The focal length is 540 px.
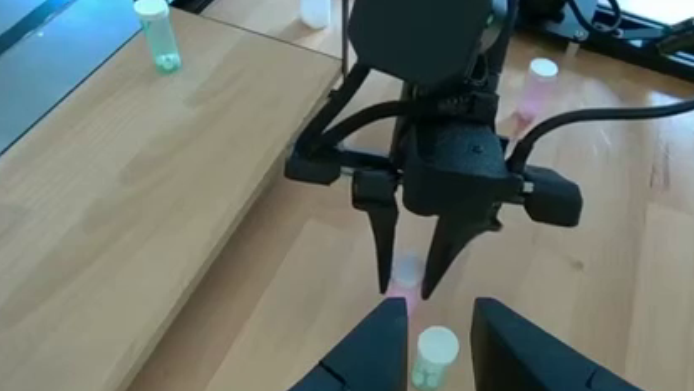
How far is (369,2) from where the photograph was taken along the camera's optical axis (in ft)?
0.82

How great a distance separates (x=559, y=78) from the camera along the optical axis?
2.009 feet

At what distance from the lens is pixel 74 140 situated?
46.2cm

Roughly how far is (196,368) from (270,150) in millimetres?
183

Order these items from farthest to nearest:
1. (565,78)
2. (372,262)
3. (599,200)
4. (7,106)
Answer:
1. (7,106)
2. (565,78)
3. (599,200)
4. (372,262)

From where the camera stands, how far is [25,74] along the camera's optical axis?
193.5 cm

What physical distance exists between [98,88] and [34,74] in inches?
66.41

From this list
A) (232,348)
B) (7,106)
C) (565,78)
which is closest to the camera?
(232,348)

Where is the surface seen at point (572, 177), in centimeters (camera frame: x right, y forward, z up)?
(22.1, 51.8, 1.8)

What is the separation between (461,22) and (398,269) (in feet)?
0.78

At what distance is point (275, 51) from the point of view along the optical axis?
0.55 m

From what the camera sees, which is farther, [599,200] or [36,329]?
[599,200]

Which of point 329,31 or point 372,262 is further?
point 329,31

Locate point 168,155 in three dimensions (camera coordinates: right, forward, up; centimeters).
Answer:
(-14.4, 45.6, 3.2)

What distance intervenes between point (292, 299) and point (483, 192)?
20.6 centimetres

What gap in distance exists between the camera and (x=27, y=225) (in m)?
0.41

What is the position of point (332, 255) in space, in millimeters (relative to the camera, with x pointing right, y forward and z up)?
(-11, 455, -51)

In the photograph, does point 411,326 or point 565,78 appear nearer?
point 411,326

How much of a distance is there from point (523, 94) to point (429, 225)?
7.14 inches

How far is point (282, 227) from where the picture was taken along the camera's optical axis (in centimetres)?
47.2

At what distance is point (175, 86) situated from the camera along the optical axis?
0.51 metres

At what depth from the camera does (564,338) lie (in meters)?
0.41

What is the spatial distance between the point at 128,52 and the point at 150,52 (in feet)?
0.06
